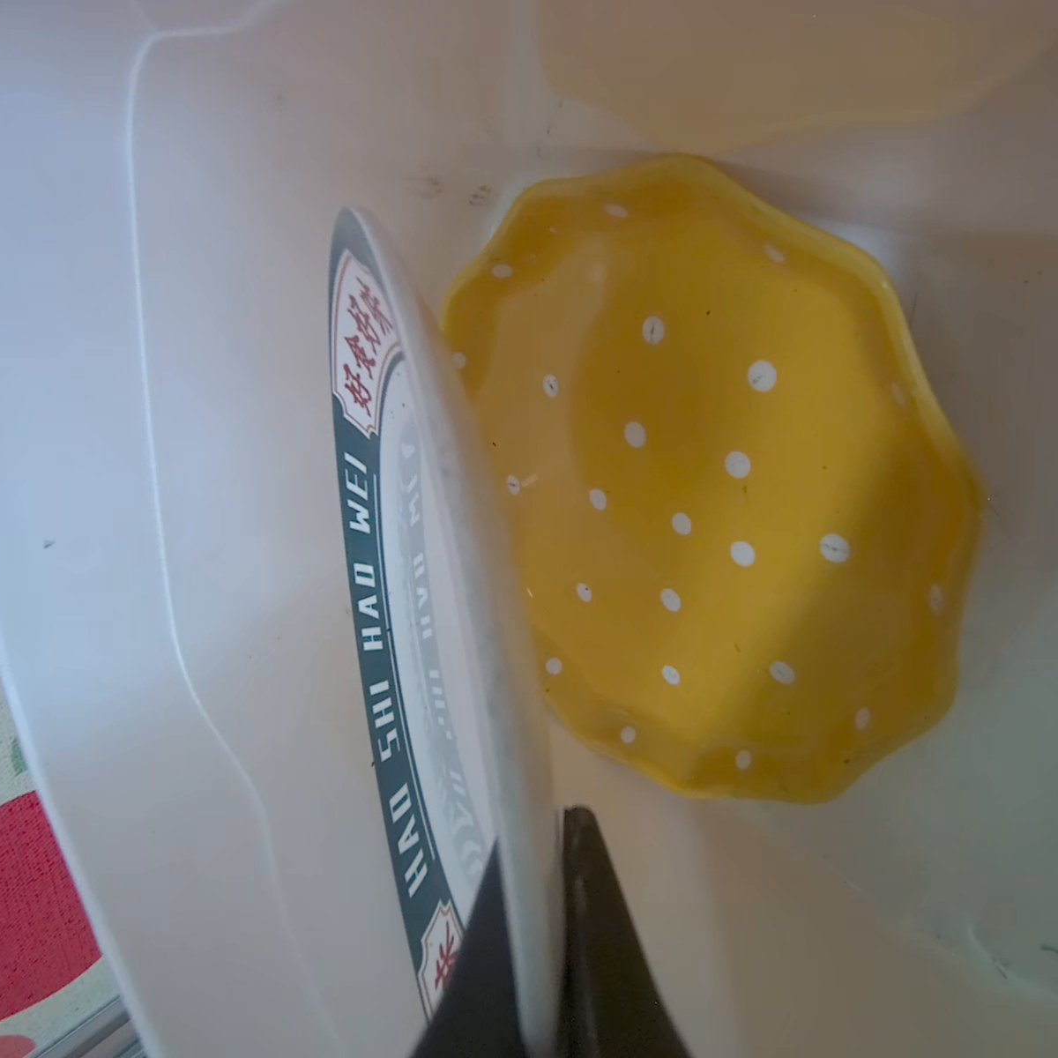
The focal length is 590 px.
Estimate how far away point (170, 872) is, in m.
0.18
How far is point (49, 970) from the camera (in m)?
0.43
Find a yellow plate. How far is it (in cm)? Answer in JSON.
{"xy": [717, 477], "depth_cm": 18.4}
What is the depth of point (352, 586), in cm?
19.0
